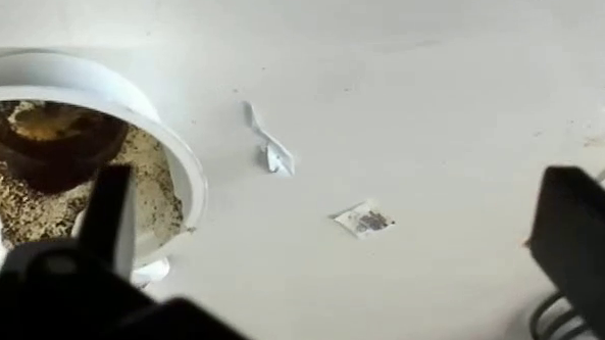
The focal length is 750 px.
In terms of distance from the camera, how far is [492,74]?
395 millimetres

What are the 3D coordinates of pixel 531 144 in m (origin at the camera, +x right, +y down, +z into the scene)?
(0.127, -0.015, 0.448)

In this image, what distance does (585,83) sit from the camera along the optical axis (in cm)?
41.1

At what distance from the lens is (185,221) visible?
368mm

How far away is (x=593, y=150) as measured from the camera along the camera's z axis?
460 millimetres

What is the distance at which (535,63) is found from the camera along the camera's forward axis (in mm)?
393

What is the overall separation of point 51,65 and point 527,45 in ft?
0.749

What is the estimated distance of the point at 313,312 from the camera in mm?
584

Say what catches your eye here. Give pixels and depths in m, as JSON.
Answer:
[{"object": "dark stain", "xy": [365, 219], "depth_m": 0.488}]

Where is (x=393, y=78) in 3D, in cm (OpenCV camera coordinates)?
(4.5, -4.7, 38.5)

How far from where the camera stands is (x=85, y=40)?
1.097 ft

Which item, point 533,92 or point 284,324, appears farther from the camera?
point 284,324

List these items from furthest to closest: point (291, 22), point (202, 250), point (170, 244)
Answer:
point (202, 250) → point (170, 244) → point (291, 22)

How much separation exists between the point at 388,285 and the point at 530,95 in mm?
202

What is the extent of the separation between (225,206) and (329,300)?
15.0 cm

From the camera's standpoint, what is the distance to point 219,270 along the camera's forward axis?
51.5 centimetres

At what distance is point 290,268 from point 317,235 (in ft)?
0.141

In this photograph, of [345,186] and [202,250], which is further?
[202,250]
